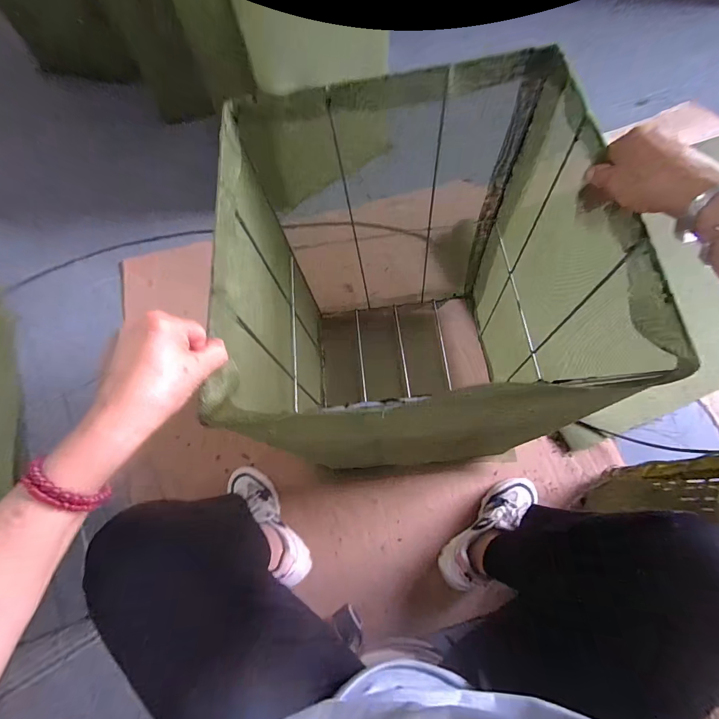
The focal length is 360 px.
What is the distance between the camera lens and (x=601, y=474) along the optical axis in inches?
31.11

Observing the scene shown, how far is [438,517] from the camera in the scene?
76.1 centimetres

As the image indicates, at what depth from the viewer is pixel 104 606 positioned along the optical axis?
1.123 feet

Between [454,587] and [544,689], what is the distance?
240 mm

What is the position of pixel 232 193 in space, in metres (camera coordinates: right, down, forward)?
(-0.151, -0.197, 0.429)

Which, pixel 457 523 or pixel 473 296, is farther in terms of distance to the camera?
pixel 473 296

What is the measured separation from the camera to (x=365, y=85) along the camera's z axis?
43.9 cm

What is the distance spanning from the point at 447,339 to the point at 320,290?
356mm

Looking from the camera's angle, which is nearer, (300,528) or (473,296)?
(300,528)

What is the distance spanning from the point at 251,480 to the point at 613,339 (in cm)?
69.8

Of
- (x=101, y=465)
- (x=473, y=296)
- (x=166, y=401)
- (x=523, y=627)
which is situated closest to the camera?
(x=101, y=465)

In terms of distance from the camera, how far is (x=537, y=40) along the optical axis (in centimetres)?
163.0

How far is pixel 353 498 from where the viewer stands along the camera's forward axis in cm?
80.1

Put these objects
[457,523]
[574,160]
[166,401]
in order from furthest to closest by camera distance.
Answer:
[457,523] → [574,160] → [166,401]

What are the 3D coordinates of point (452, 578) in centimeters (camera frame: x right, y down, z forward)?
(17.9, 42.3, 69.9)

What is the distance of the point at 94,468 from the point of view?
0.238m

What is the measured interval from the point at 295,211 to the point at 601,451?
1.024 m

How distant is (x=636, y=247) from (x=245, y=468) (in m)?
0.772

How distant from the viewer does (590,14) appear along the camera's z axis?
1558mm

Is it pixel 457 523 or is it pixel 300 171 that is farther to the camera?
pixel 300 171

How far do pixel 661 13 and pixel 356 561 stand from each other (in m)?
2.367

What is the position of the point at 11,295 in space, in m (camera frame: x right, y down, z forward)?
(-0.993, -0.183, 1.030)

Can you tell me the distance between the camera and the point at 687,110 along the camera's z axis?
1.214 metres
